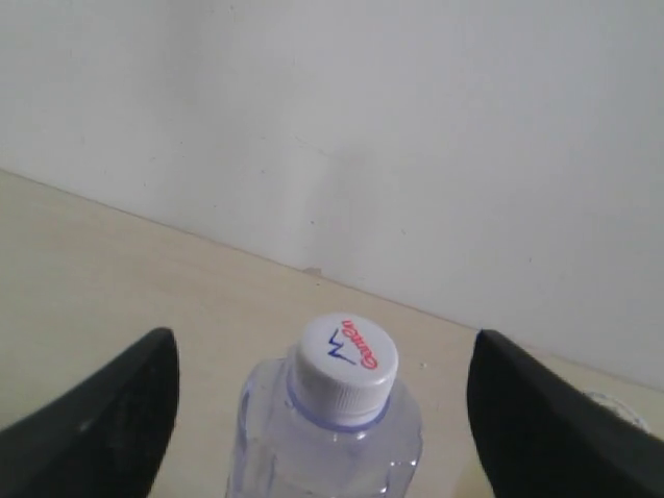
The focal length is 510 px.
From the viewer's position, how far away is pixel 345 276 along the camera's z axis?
58.1 cm

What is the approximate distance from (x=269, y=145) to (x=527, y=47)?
0.846 feet

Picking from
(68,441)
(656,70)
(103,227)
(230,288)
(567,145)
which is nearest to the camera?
(68,441)

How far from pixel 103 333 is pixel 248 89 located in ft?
0.871

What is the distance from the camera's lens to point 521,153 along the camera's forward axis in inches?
18.09

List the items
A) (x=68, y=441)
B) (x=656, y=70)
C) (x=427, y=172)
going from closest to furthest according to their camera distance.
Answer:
(x=68, y=441) < (x=656, y=70) < (x=427, y=172)

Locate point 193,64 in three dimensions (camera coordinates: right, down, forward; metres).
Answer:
(-0.139, -0.186, 0.510)

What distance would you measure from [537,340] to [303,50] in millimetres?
378

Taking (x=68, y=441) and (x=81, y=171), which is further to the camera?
(x=81, y=171)

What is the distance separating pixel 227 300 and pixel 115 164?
22.5 cm

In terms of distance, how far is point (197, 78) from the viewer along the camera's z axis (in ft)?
1.697

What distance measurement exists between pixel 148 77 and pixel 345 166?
227mm

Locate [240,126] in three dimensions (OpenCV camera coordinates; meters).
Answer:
(-0.095, -0.127, 0.529)

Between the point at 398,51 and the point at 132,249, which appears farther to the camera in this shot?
the point at 132,249

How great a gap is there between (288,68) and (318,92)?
0.119 ft

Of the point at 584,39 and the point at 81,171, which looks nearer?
the point at 584,39

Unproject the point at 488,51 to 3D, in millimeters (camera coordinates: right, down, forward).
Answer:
(131, -166, 427)

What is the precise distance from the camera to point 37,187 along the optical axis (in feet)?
2.096

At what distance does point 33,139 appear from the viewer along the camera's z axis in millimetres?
617

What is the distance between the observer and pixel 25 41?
0.554 meters

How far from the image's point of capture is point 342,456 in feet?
0.512

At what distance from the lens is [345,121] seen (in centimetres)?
49.3

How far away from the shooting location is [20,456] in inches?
2.69
